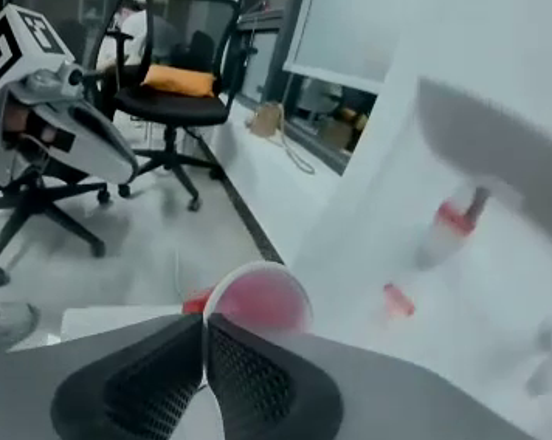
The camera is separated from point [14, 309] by 15.3 in.
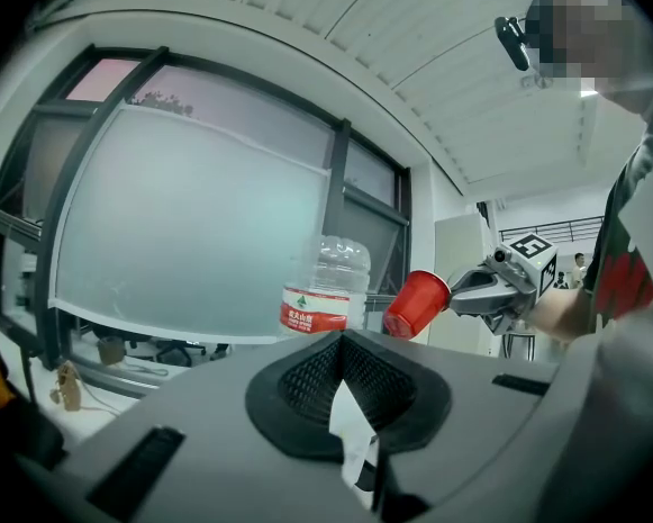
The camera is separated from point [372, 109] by 42.4 in.
